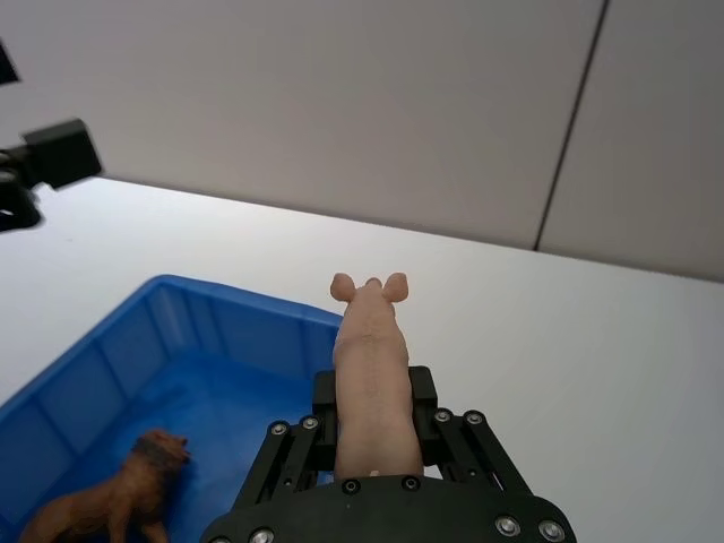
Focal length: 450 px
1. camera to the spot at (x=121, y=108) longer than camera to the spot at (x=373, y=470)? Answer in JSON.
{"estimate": true}
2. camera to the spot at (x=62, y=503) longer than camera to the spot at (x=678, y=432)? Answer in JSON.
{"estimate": false}
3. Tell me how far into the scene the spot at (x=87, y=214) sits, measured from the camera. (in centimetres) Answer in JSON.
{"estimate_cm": 54.1}
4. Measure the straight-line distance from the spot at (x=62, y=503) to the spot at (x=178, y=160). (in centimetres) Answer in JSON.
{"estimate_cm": 43.3}
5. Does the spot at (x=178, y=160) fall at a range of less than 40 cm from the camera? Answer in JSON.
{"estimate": false}
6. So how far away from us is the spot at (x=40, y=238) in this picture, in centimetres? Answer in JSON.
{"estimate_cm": 50.4}
